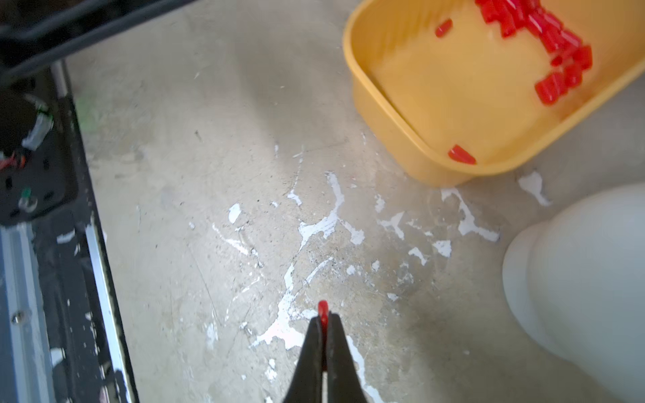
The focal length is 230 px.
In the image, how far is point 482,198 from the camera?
20.1 cm

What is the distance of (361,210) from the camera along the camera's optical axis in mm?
208

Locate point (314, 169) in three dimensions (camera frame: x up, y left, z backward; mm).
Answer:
(29, 6, -221)

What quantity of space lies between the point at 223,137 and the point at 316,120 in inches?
3.90

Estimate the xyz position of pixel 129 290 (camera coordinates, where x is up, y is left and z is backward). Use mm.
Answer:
(-77, 176, -208)

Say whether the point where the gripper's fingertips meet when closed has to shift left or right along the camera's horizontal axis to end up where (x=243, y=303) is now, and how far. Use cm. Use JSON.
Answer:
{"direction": "left", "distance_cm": 6.9}

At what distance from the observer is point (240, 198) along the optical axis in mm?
220

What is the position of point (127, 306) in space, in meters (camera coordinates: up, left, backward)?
(-0.089, 0.176, -0.205)

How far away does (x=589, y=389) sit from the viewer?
0.537ft

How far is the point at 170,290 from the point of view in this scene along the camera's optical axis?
20.5 cm

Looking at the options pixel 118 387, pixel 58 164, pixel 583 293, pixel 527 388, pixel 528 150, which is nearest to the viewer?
pixel 583 293

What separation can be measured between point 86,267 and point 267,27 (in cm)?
30.3

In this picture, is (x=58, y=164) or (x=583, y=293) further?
(x=58, y=164)

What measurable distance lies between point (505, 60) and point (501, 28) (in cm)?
3.7

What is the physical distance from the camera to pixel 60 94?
268mm

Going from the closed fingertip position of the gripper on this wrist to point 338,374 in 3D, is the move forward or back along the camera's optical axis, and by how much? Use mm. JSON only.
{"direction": "back", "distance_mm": 31}

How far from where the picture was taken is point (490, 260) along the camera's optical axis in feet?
0.621

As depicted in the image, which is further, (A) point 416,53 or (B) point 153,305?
(A) point 416,53

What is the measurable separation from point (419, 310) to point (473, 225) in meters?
0.083

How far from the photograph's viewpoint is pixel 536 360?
170 millimetres

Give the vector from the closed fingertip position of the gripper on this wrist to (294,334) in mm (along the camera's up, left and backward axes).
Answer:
(-53, 23, -93)

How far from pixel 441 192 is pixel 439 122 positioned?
6.6cm

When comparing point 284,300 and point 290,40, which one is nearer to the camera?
point 284,300

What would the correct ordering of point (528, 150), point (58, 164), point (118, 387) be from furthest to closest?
point (58, 164)
point (118, 387)
point (528, 150)

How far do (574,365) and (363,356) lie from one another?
0.155 metres

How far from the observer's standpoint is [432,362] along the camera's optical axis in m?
0.175

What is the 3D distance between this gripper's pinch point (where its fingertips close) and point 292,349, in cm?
11.3
